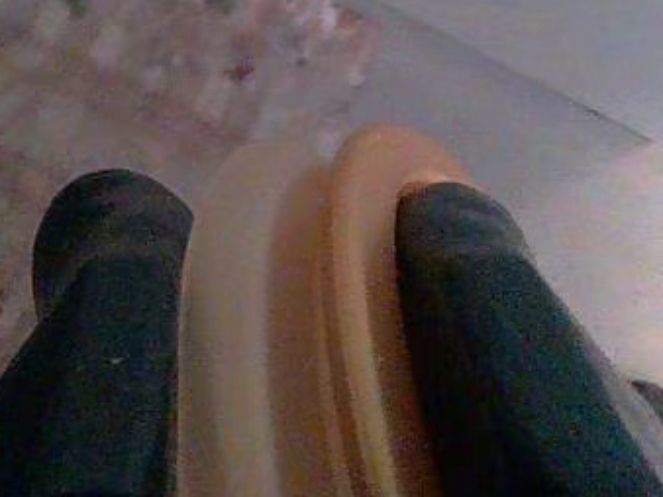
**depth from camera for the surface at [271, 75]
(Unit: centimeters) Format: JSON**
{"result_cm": 64.2}

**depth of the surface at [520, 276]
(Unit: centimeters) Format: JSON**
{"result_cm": 7.0}

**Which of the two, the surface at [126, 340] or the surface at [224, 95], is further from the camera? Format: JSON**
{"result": "surface at [224, 95]"}

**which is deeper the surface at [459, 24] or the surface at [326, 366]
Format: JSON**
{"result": "surface at [459, 24]"}

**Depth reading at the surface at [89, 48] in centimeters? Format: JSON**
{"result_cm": 61.9}

